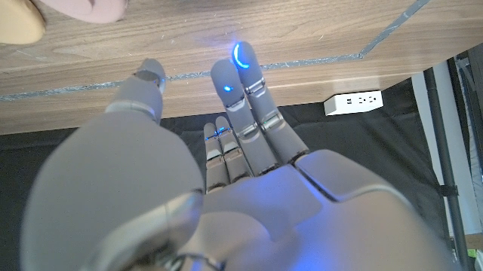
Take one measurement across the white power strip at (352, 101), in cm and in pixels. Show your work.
Physical size ≈ 5.7 cm
Opposite edges: (352, 93), (354, 112)
Size in pixels = √((354 − 352)² + (112 − 93)²) = 19 px
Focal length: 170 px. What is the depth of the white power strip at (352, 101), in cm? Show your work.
Depth = focal length × physical size / size in pixels = 170 × 5.7 / 19 = 51.0 cm
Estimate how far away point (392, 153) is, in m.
0.533
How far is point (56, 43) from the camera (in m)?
0.209
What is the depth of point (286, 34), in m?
0.235
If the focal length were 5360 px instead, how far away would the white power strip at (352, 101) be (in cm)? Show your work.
Depth = focal length × physical size / size in pixels = 5360 × 5.7 / 19 = 1608.0 cm
